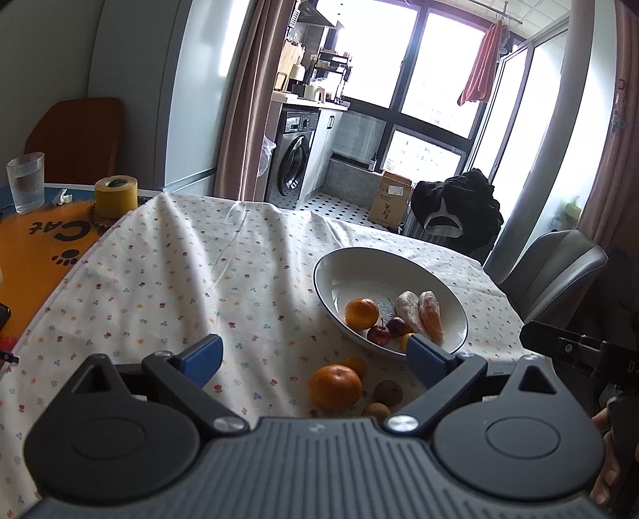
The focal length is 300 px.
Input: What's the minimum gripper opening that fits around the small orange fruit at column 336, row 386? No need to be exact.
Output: The small orange fruit at column 336, row 386: about 45 millimetres.
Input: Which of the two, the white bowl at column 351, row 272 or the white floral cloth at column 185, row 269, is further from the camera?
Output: It would be the white bowl.
